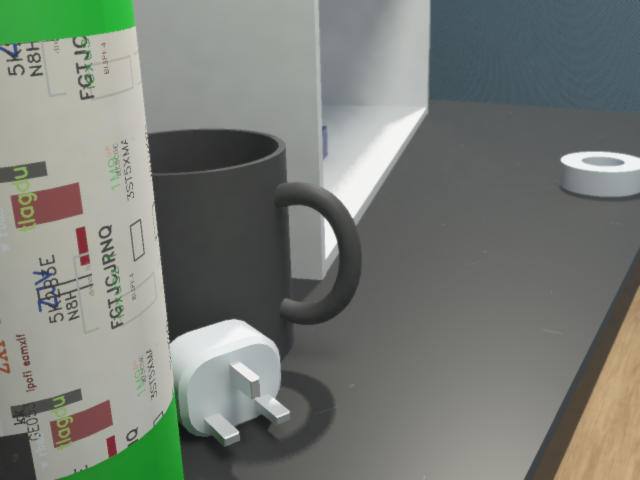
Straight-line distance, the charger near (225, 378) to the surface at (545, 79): 159.0in.
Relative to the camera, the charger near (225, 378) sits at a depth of 11.3in.
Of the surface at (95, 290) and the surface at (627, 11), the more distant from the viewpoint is the surface at (627, 11).
